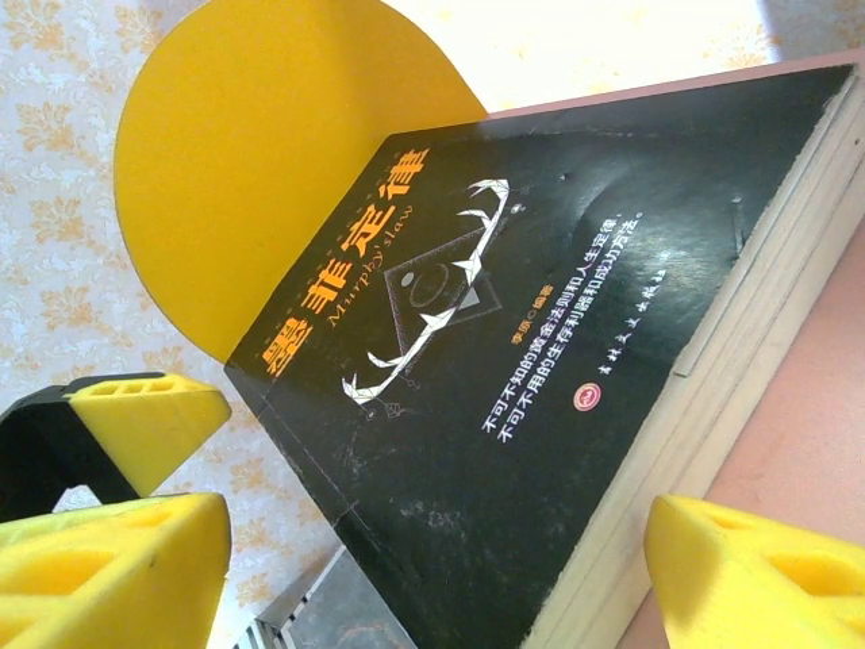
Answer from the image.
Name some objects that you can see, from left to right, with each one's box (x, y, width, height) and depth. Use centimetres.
1. yellow round board: [115, 0, 370, 362], 23.9 cm
2. black book: [226, 66, 639, 583], 12.8 cm

